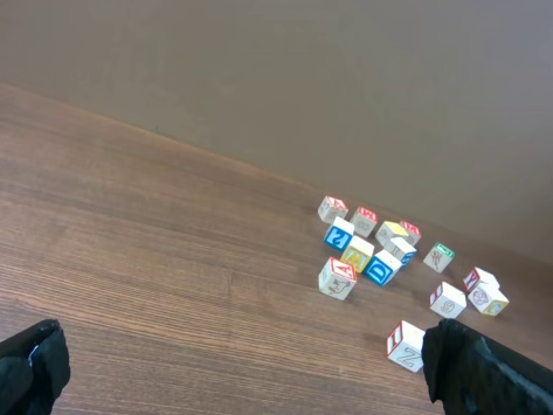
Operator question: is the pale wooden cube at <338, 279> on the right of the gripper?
Yep
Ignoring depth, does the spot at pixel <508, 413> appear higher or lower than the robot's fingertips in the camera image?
Lower
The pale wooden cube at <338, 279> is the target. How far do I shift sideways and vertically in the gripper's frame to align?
9.2 centimeters to the right, 18.3 centimeters down
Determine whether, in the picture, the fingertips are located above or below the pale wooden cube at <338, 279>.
Below
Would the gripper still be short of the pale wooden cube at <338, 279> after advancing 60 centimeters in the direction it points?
Nope
